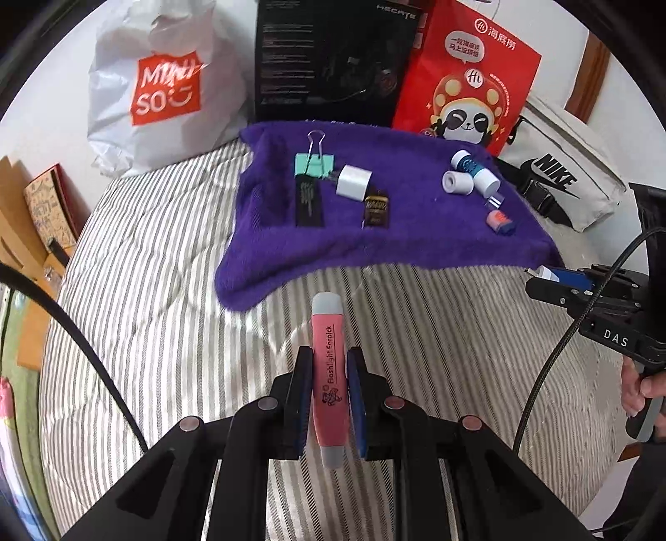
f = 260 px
In camera coordinates, the mint binder clip at column 315, row 163 has a depth of 25.3 cm.
The z-distance from the camera to the dark gold-printed tube at column 376, row 209 is 22.6 cm.
Of the flat black bar at column 311, row 203 and the pink flashlight pen at column 328, row 366, the shallower in depth is the pink flashlight pen.
The distance from the camera to the white charger cube at column 352, row 181 is 22.8 cm.
From where the picture was taken, the striped bed at column 146, row 333 is about 15.6 cm away.
